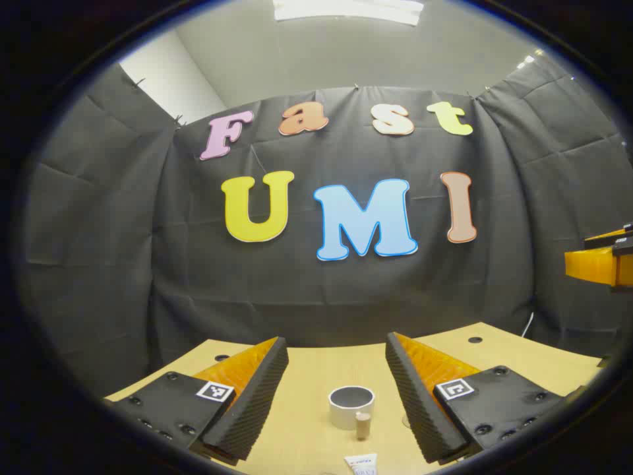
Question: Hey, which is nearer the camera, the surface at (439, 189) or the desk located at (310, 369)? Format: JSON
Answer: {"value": "desk located at (310, 369)"}

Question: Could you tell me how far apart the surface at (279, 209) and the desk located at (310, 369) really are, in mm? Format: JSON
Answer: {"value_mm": 448}

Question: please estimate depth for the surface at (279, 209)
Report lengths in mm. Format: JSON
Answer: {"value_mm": 555}

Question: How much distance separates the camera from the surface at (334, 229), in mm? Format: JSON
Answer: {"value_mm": 528}

